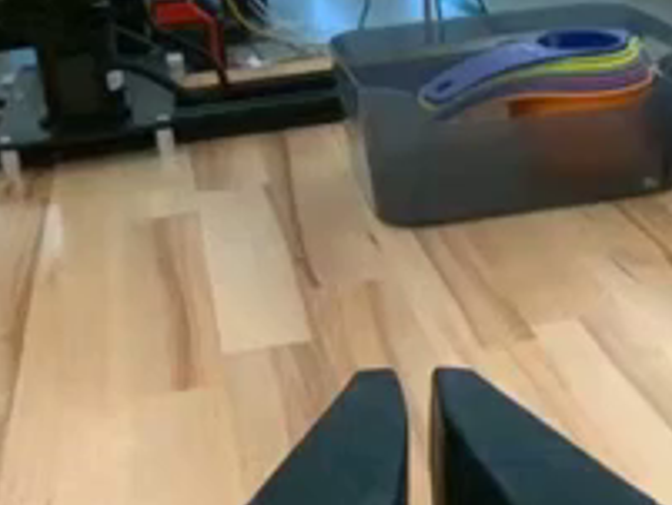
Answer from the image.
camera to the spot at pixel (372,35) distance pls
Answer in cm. 68.2 cm
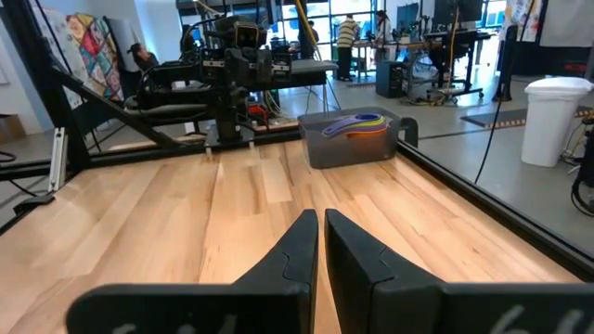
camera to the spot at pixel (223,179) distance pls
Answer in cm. 59.8 cm
